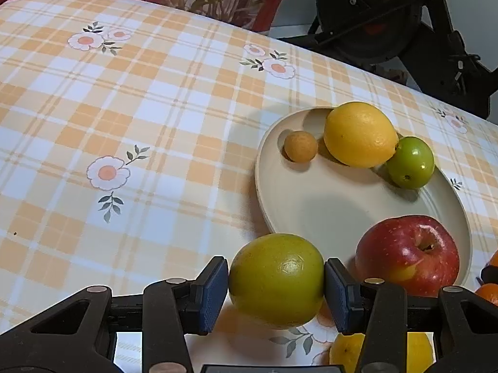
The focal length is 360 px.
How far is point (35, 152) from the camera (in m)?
0.223
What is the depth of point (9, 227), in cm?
18.3
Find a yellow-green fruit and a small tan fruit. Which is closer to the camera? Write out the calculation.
Yellow-green fruit: at (277, 272), depth ≈ 13.8 cm
Small tan fruit: at (301, 146), depth ≈ 28.4 cm
Compare the depths: 13.8 < 28.4
Answer: yellow-green fruit
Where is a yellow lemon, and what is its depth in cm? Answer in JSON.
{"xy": [344, 352], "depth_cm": 16.9}
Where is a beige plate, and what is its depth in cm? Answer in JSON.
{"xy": [328, 202], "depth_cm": 28.2}
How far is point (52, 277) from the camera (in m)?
0.177
